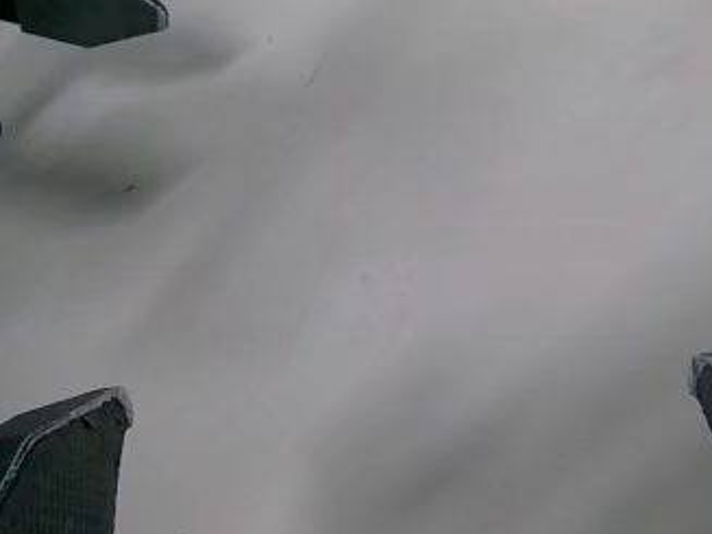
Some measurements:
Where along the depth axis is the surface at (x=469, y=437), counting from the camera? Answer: About 6.2 inches.
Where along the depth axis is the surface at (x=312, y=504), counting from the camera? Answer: About 6.5 inches.
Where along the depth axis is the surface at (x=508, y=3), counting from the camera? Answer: About 9.1 inches.
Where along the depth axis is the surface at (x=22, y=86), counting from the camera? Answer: About 12.3 inches.
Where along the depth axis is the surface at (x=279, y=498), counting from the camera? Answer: About 6.7 inches.
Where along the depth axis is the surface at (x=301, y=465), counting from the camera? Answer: About 6.8 inches.
